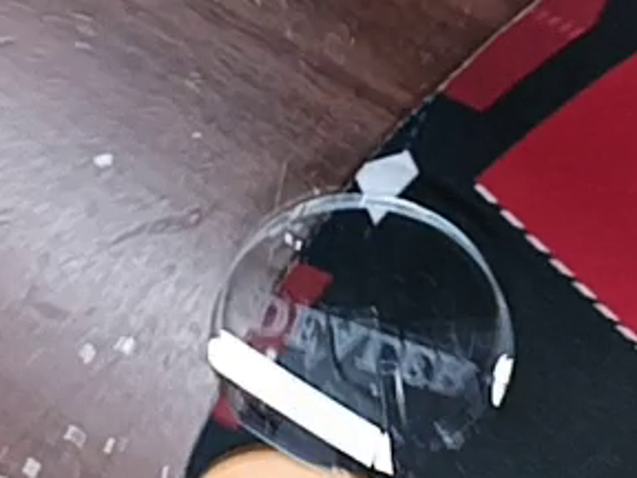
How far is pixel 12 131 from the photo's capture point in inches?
5.96

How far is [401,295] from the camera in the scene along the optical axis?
15.3 centimetres

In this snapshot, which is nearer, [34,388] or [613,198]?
[613,198]

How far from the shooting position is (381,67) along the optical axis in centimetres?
14.2

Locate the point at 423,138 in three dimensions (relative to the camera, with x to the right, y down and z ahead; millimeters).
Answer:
(20, -19, 143)

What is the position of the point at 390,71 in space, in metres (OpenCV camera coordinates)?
(0.014, -0.032, 0.142)

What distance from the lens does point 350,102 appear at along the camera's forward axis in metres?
0.144

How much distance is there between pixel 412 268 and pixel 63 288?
7.7 centimetres

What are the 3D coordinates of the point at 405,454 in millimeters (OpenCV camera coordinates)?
(19, 49, 165)

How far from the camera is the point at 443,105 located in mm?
141

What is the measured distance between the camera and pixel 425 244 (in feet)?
0.492

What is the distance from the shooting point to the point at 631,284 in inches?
5.88

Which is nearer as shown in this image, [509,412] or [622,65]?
[622,65]

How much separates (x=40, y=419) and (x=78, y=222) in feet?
0.173

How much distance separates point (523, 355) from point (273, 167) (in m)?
0.066

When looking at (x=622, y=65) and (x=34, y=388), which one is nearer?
(x=622, y=65)

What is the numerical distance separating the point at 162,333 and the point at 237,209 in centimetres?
3.4

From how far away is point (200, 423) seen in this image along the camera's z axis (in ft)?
0.555

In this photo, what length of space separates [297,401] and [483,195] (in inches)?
2.34

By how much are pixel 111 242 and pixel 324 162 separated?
0.160ft

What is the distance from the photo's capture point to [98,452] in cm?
17.4
